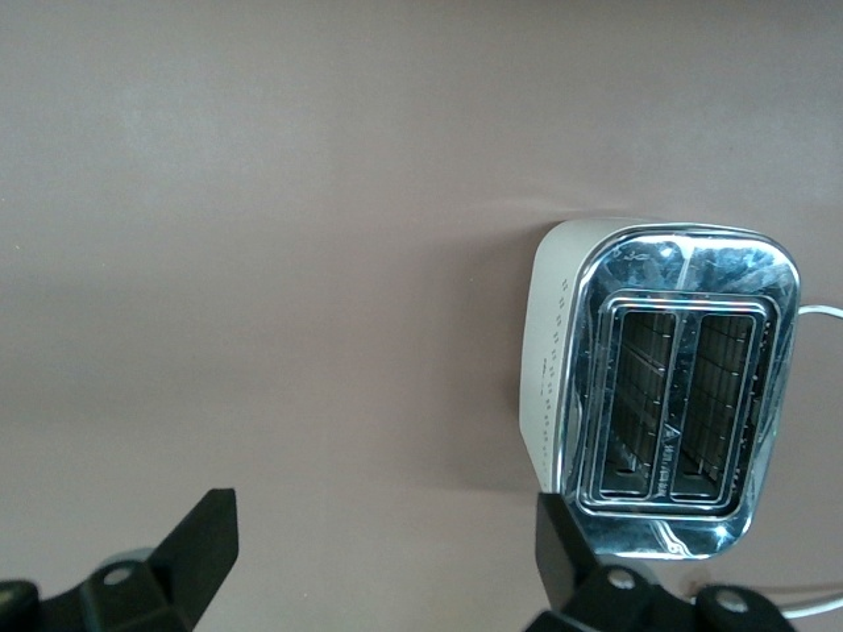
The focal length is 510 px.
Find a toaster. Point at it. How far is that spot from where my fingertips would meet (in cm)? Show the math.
Where the fingertips would meet: at (391, 503), depth ≈ 16.4 cm
Toaster: at (660, 329), depth ≈ 36.1 cm
Forward = object depth - fingertip depth = 36.1 - 16.4 = 19.7 cm
Right of the fingertips ≈ 17.8 cm
Down from the fingertips ≈ -5.1 cm
Distance = √(forward² + right² + down²) = √(19.7² + 17.8² + (-5.1)²) = 27.0 cm
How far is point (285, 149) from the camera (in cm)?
48.9
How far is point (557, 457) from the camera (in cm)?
37.0
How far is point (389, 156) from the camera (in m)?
0.489
